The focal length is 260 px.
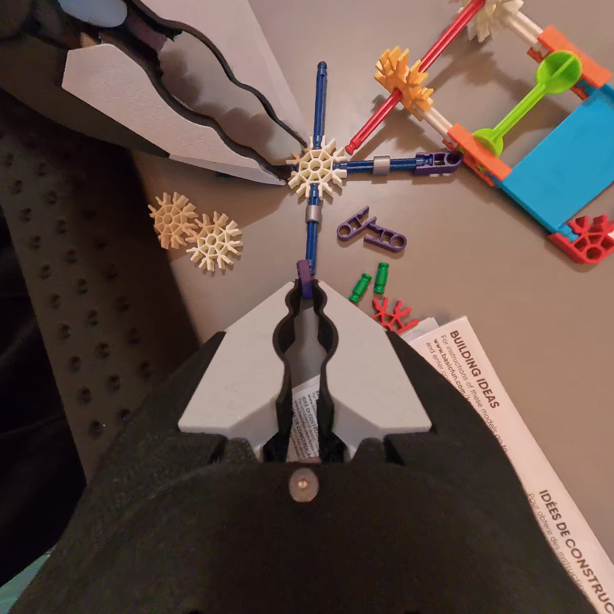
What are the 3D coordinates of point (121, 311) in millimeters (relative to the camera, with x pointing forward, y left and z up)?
(159, 114, -3)

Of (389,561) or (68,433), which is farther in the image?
(68,433)

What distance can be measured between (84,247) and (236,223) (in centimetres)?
9.7

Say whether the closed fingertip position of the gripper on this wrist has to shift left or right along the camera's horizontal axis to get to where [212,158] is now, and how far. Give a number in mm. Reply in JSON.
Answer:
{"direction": "left", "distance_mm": 50}

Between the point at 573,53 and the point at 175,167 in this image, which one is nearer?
the point at 573,53

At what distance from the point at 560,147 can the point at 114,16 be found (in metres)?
0.216

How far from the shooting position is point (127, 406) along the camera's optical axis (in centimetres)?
15.5

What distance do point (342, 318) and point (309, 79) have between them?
16.3 cm

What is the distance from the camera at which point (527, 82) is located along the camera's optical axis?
0.142 metres

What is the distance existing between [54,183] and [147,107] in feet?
0.368

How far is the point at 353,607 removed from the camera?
37 mm

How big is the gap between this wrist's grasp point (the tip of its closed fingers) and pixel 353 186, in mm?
65

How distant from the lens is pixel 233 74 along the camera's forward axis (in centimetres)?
11.4

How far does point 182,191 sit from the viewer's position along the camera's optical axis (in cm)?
17.8

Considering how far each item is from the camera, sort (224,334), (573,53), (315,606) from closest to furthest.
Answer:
(315,606)
(224,334)
(573,53)

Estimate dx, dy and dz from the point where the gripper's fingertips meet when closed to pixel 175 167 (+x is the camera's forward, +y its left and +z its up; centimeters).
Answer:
(2.7, 9.2, 8.2)

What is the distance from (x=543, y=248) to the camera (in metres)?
0.137

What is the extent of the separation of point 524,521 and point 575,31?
23.2cm

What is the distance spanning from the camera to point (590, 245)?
5.00 inches

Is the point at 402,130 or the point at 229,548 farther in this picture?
the point at 402,130

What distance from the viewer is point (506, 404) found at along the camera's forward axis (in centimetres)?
12.0

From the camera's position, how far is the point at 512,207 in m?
0.141

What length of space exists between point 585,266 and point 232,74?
0.196 metres

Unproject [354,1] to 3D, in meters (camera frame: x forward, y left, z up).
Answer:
(0.160, -0.030, 0.190)

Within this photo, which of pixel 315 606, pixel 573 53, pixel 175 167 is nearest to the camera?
pixel 315 606

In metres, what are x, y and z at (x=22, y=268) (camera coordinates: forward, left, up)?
(0.175, 0.193, 0.026)

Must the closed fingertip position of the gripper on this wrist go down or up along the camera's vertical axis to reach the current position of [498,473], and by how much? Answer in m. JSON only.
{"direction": "down", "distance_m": 0.050}
